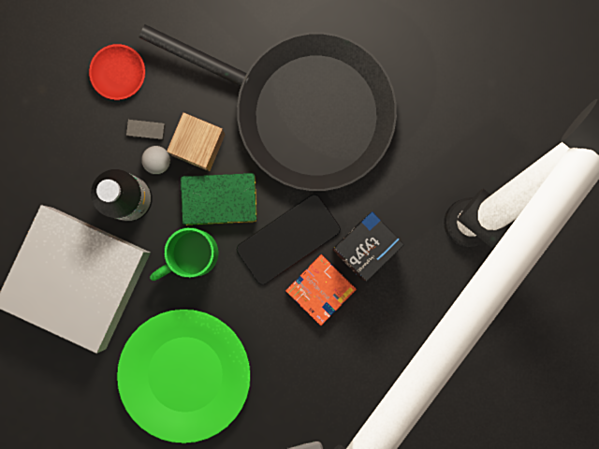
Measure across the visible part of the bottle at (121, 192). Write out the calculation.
Actual size: about 6.6 cm
Edges: (110, 216), (131, 175)
Size in pixels = sqrt((131 - 110)^2 + (216 - 175)^2) = 46 px
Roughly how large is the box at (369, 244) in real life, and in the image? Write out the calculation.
Actual size: about 7.8 cm
Edges: (348, 266), (387, 227)
Size in pixels = sqrt((387 - 348)^2 + (266 - 227)^2) = 55 px
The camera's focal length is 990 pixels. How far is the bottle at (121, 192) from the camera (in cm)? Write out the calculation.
Depth = focal length * actual size / size in pixels = 990 * 6.6 / 46 = 142.0 cm
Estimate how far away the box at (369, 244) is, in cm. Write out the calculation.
Depth = focal length * actual size / size in pixels = 990 * 7.8 / 55 = 140.4 cm
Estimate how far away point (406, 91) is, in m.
1.53
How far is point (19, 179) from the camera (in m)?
1.53
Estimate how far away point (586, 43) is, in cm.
153.4
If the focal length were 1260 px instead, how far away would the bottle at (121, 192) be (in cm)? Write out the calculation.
Depth = focal length * actual size / size in pixels = 1260 * 6.6 / 46 = 180.8 cm
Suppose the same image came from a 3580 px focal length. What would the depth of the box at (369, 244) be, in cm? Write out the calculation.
Depth = focal length * actual size / size in pixels = 3580 * 7.8 / 55 = 507.7 cm
